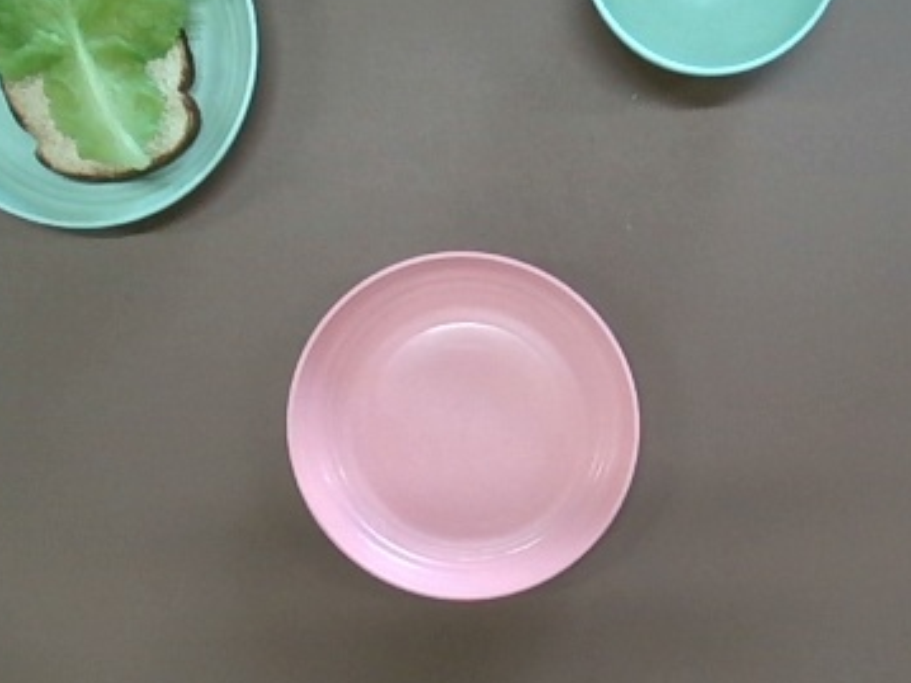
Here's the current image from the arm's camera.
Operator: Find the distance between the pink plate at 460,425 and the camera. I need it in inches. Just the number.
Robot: 22.6
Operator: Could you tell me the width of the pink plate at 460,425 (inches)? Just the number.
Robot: 7.8
